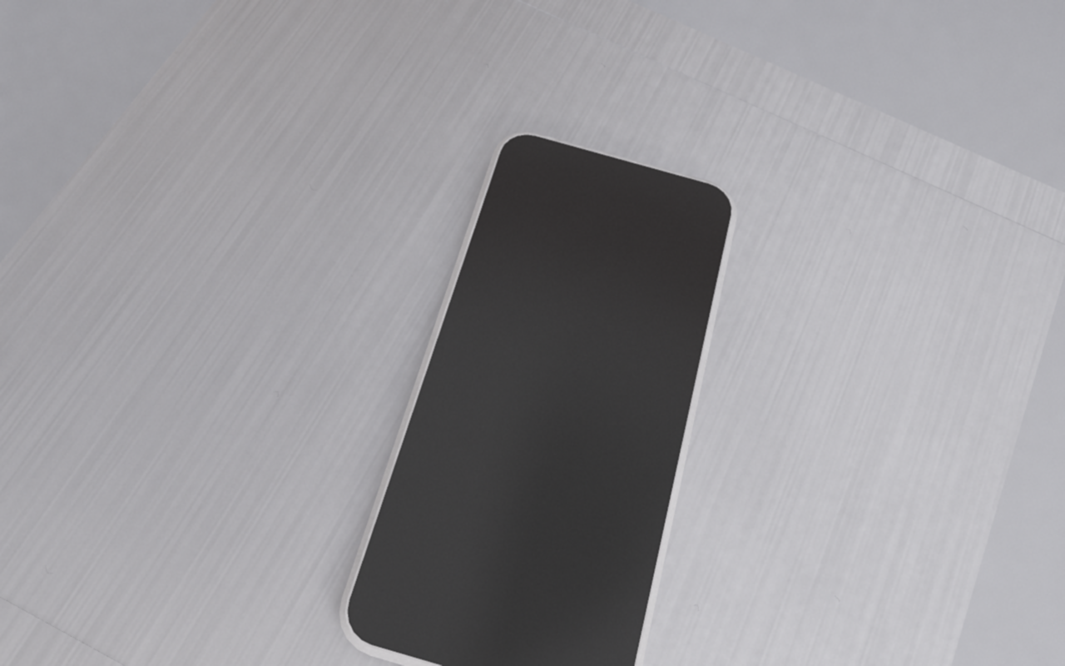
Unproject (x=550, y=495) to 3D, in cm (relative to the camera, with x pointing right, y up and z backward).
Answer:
(0.4, -4.1, -23.8)

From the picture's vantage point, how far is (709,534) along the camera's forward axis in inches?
9.66

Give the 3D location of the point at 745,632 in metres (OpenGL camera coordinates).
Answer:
(0.053, -0.075, -0.237)

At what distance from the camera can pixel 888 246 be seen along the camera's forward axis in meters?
0.28

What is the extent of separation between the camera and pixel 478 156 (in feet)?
0.93

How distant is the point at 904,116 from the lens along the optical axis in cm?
70.3

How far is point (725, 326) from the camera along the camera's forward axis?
268mm

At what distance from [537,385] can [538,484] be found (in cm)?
2.6

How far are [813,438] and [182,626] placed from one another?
0.17m

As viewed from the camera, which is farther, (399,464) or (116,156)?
(116,156)

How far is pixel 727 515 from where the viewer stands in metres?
0.25

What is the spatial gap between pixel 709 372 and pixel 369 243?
0.10 metres

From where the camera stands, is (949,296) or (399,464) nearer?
(399,464)

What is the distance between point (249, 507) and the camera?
239mm

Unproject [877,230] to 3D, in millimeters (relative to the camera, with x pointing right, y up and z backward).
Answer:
(103, 31, -284)

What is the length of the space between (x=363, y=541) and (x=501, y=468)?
3.8cm

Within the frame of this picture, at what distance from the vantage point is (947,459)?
258 mm

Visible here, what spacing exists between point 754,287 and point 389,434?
0.366 feet

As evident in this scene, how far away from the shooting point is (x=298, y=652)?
0.744 ft

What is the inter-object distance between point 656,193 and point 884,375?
82mm

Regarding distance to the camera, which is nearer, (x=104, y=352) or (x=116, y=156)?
(x=104, y=352)
